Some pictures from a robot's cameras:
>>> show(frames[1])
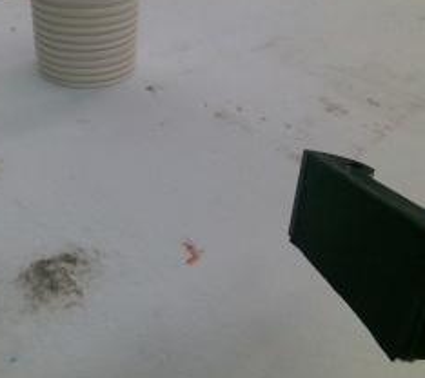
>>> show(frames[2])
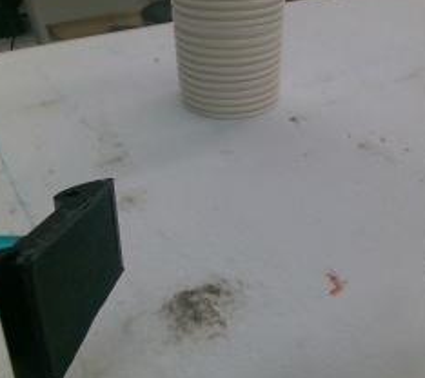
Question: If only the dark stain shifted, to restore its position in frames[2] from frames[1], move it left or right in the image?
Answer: right

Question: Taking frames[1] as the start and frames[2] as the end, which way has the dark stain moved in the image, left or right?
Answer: right

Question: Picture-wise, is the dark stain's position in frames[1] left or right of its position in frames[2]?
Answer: left

